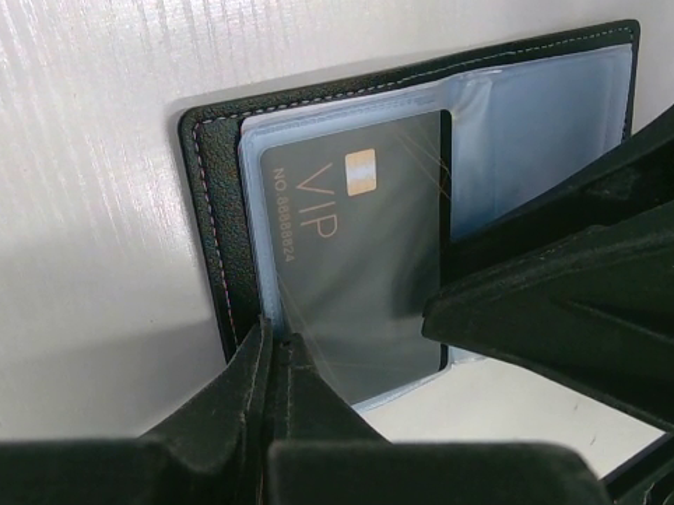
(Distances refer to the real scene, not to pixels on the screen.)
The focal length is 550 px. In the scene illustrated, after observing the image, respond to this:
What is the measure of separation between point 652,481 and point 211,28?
35.9 cm

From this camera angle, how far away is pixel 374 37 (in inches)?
5.60

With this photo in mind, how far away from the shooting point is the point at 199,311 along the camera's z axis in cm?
14.0

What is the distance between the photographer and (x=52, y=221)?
115mm

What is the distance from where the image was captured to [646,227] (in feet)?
0.400

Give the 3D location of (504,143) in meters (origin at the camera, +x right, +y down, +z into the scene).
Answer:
(0.050, -0.033, 0.170)

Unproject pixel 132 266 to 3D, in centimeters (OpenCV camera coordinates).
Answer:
(-4.9, 0.3, 12.7)

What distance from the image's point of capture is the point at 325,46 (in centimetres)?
13.6

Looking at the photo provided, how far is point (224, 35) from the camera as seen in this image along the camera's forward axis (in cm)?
12.2

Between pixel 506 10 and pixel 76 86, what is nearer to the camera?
pixel 76 86

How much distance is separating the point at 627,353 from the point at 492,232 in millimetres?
48

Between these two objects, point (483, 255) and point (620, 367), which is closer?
point (620, 367)

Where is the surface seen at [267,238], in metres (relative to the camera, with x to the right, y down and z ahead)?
(-0.018, -0.003, 0.138)

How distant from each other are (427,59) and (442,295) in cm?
6.5

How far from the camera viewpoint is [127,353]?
0.133 meters

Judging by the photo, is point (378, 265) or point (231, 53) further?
point (378, 265)

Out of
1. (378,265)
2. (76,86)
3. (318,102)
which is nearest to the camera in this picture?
(76,86)

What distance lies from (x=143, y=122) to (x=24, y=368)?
0.206 ft

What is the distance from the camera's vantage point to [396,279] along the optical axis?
0.162 m

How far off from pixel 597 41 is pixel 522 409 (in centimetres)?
14.5

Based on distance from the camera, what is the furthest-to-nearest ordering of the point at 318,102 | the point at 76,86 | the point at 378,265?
1. the point at 378,265
2. the point at 318,102
3. the point at 76,86

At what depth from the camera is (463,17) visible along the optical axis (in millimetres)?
155

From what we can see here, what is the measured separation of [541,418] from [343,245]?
0.153 m
